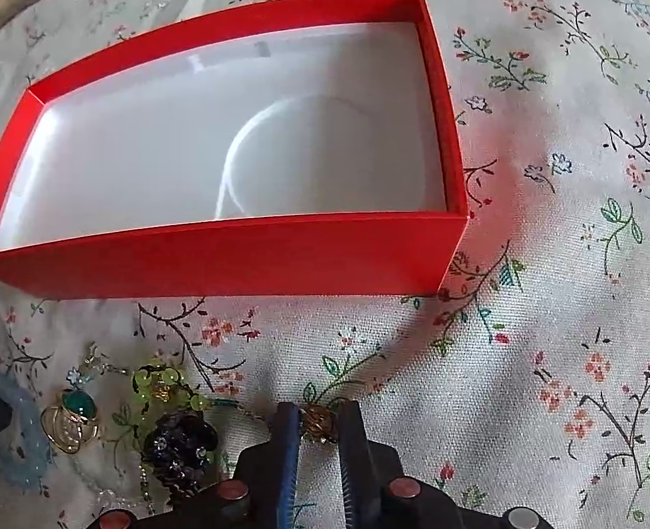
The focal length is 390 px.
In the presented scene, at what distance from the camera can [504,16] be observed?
0.538 feet

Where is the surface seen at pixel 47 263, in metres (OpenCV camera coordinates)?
(-0.094, -0.004, 0.108)

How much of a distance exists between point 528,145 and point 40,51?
0.397 m

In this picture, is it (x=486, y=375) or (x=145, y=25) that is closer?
(x=486, y=375)

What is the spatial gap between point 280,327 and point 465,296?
0.064 m

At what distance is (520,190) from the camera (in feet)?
0.430

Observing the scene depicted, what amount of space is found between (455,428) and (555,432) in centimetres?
3.6

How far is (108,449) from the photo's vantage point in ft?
0.437

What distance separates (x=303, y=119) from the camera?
0.407ft

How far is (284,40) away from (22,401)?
20.2 centimetres

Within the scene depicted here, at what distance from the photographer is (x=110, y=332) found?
0.147 meters

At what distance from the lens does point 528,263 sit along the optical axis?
119 mm

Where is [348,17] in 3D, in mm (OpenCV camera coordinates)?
(9, -92, 121)

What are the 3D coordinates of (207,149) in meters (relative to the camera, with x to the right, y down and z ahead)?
(-0.040, -0.040, 0.125)

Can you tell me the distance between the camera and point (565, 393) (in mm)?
106

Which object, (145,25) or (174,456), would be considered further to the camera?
(145,25)

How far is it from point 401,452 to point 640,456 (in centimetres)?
9.5

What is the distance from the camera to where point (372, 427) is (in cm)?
11.7

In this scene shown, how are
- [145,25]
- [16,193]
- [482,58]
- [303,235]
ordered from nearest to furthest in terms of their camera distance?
[303,235]
[16,193]
[482,58]
[145,25]

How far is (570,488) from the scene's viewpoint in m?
0.096

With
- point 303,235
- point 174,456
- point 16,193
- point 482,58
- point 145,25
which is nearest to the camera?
point 303,235

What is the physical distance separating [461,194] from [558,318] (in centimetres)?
7.1

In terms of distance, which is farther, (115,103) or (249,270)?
(115,103)
